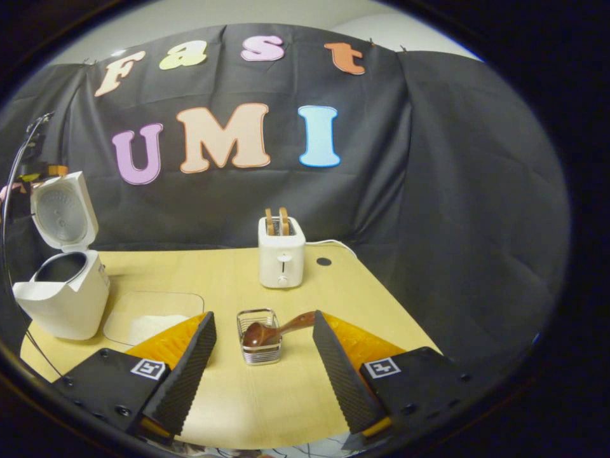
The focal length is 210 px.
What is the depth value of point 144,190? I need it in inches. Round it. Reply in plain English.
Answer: 25 inches or so.
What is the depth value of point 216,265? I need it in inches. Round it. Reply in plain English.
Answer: 25 inches or so.
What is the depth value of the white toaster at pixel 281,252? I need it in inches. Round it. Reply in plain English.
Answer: 20 inches or so.
